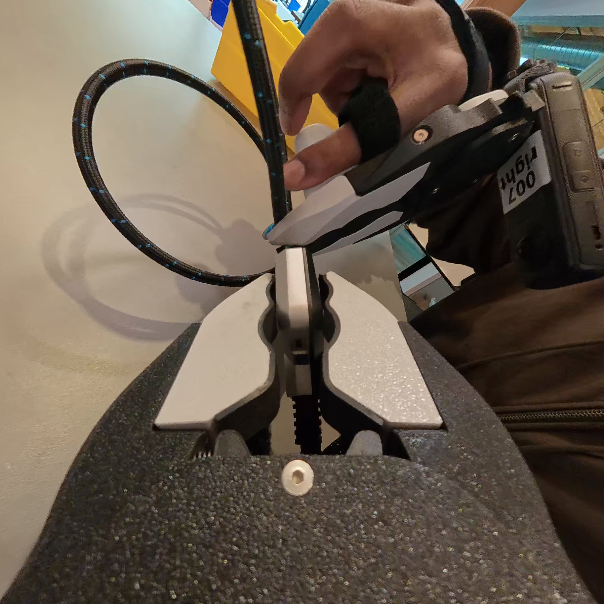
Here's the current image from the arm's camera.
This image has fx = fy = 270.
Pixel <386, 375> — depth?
Roughly 0.075 m.

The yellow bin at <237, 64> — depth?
Roughly 0.366 m.

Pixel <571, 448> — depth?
Roughly 0.206 m.

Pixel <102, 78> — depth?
Roughly 0.117 m.

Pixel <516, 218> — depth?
Roughly 0.159 m.

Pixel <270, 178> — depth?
Roughly 0.130 m.

